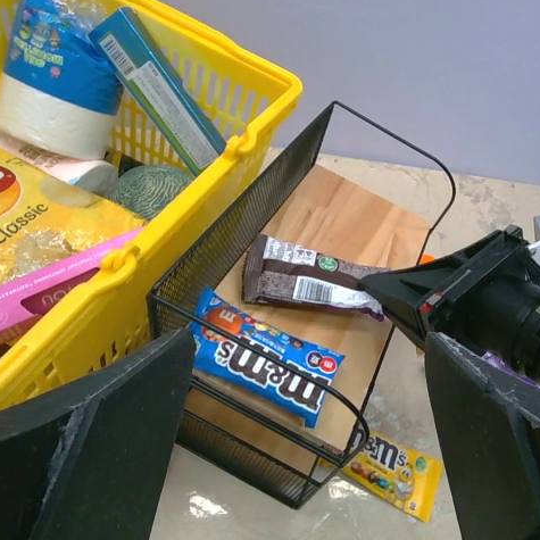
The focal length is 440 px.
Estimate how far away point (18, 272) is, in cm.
36.3
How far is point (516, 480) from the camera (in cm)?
8.1
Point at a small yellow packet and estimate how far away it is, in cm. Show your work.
Pixel: (399, 474)
Opposite edges: (384, 498), (409, 448)
Span in pixels = sqrt((409 - 384)**2 + (498 - 448)**2) = 56 px
True span ~ 6.0 cm
Distance from the camera = focal length * true span / span in pixels = 440 * 6.0 / 56 = 47.1 cm
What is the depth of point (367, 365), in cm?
36.9
